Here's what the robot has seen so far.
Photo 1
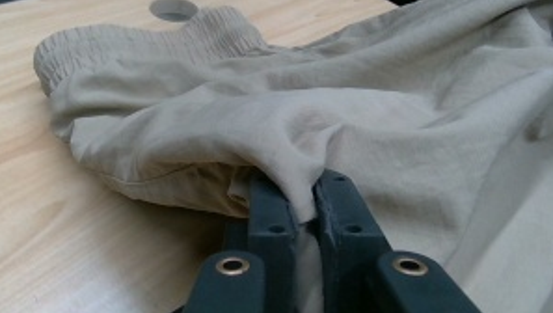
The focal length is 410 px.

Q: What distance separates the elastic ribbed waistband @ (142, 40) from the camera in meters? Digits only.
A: 0.300
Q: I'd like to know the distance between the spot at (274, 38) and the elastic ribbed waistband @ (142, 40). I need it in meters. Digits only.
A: 0.158
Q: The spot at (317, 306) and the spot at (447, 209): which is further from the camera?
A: spot at (447, 209)
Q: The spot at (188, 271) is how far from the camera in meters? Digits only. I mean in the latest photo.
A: 0.228
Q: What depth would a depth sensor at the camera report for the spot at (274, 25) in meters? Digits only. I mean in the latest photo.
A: 0.437
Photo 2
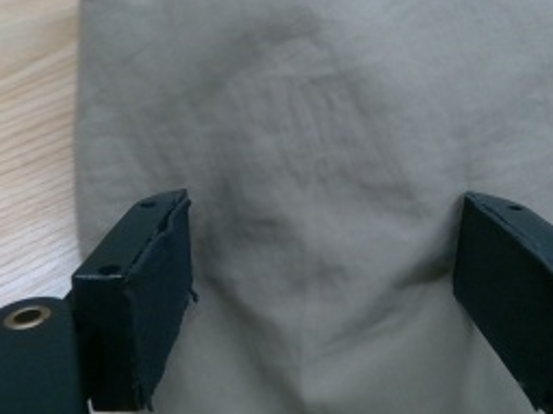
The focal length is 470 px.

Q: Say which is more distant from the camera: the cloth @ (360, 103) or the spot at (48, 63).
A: spot at (48, 63)
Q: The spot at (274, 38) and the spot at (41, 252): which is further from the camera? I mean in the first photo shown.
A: spot at (274, 38)
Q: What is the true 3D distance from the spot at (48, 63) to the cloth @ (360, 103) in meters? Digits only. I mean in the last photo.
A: 0.104
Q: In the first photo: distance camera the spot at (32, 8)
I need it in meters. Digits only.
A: 0.377
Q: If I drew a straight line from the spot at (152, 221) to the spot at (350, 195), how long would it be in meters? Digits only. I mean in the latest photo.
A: 0.040
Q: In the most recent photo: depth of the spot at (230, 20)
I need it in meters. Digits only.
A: 0.113
